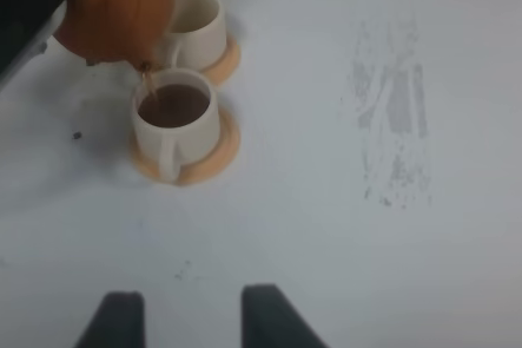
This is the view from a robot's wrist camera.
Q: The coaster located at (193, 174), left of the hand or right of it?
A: Right, I think.
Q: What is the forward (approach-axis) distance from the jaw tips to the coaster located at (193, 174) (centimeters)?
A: Estimated 30.3 centimeters.
